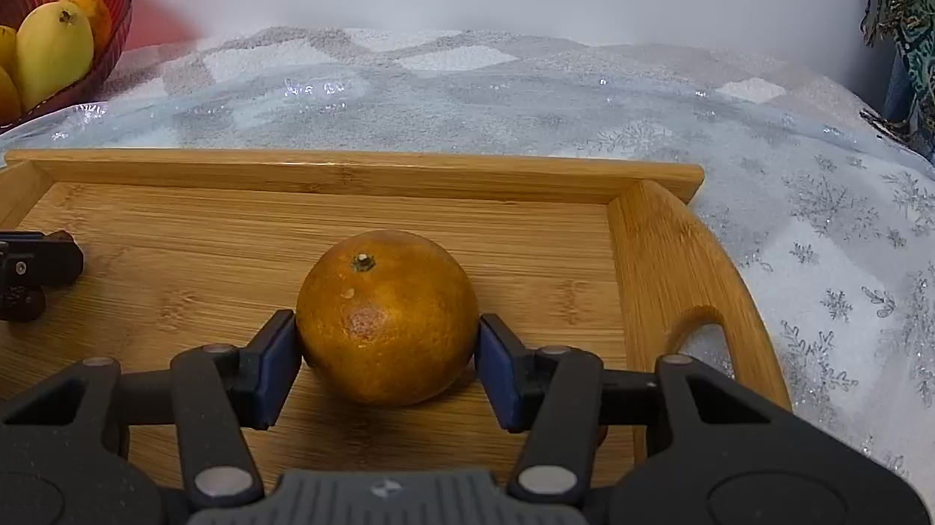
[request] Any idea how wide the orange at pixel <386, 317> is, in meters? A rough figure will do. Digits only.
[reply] 0.05
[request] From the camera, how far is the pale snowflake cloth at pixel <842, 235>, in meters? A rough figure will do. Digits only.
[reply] 0.21
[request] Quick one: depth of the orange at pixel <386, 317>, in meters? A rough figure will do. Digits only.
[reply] 0.12
